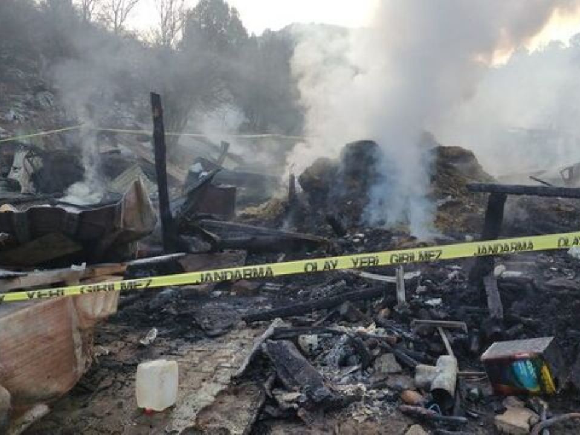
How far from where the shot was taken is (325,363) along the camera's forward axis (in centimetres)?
474

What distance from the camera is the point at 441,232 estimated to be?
969 centimetres

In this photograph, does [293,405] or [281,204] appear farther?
[281,204]

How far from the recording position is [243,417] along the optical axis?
3905mm

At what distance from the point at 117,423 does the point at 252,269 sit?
160cm

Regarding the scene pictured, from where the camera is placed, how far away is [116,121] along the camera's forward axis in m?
23.7

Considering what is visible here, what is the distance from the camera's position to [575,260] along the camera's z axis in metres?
7.61

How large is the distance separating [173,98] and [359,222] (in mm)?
17059

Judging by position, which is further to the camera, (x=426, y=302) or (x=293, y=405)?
(x=426, y=302)

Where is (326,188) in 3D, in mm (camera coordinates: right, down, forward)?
(869, -694, 11776)

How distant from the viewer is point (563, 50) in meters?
27.8

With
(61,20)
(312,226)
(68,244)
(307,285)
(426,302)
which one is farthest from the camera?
(61,20)

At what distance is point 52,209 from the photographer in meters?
4.34

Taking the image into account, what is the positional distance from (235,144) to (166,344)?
23.5 meters

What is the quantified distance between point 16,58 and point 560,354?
966 inches

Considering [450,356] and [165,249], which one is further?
[165,249]

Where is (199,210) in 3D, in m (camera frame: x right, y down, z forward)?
(-1.99, -0.15, 11.07)

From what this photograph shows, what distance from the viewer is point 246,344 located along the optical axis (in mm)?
5376

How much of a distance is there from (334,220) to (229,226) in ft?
6.76

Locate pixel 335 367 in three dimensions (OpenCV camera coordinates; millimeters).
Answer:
(426, 1399, 4634)

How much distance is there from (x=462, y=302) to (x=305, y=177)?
7.01 m

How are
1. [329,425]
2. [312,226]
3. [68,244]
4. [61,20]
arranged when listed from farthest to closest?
[61,20], [312,226], [68,244], [329,425]

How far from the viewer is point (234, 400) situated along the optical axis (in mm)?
4196
